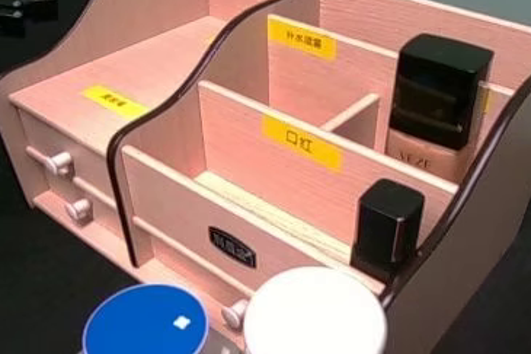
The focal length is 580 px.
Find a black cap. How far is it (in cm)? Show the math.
Position in the image: (442, 72)
Edge pixels: (422, 137), (450, 39)
Apparent span = sqrt((450 - 422)^2 + (137 - 39)^2) = 102 px
Physical span: about 4.5 cm
Distance from the camera = focal length * physical span / apparent span = 580 * 4.5 / 102 = 25.6 cm
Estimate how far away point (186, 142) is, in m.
0.329
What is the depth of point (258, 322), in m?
0.139
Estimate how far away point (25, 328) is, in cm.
31.4
